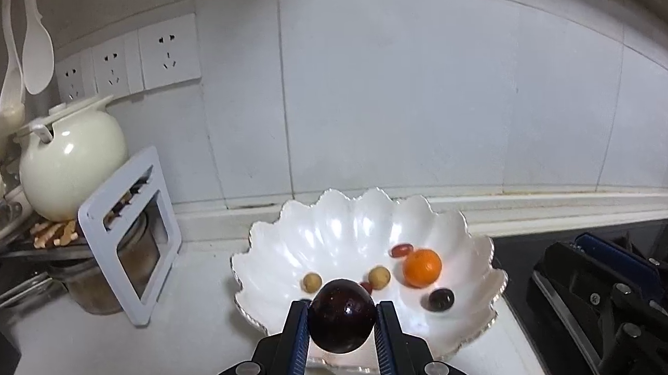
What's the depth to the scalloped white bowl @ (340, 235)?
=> about 42.9 centimetres
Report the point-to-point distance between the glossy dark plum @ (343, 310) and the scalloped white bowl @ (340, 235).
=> about 31.9 centimetres
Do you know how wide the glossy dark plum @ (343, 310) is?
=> about 2.5 centimetres
